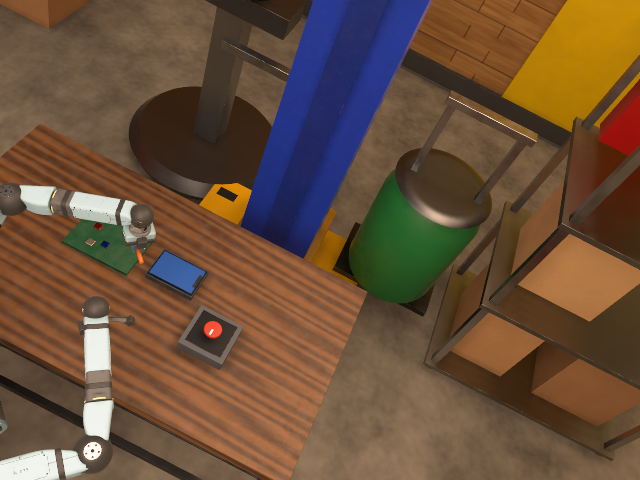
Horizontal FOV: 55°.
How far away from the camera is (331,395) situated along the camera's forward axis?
10.614ft

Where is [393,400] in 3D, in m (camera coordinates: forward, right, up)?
(3.328, 0.402, -0.878)

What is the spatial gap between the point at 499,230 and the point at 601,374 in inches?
36.27

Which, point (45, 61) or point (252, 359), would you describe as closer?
point (252, 359)

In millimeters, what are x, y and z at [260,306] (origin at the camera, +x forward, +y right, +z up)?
(2430, -238, -266)

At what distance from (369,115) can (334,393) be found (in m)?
1.590

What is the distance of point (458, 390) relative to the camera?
3.490 meters

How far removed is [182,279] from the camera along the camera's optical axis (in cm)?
235.8

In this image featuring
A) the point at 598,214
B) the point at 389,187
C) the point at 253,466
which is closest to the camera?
the point at 253,466

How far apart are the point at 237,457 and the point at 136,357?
49.9 centimetres

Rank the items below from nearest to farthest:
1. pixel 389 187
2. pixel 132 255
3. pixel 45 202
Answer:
pixel 45 202, pixel 132 255, pixel 389 187

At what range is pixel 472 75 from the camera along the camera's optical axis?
5.109 metres

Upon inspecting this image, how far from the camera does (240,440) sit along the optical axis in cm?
209.1

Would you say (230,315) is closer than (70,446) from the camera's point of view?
Yes

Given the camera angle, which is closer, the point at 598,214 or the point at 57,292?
the point at 57,292

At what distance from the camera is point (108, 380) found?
1.664 m

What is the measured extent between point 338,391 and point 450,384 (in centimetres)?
69.3

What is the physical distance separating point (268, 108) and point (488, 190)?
2.006 m

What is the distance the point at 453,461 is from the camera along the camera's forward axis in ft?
10.562

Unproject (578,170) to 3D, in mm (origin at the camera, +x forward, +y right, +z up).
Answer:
(2708, 1150, 309)

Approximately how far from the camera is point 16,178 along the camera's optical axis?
8.020ft

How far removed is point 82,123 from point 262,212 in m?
1.624

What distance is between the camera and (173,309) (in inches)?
90.89
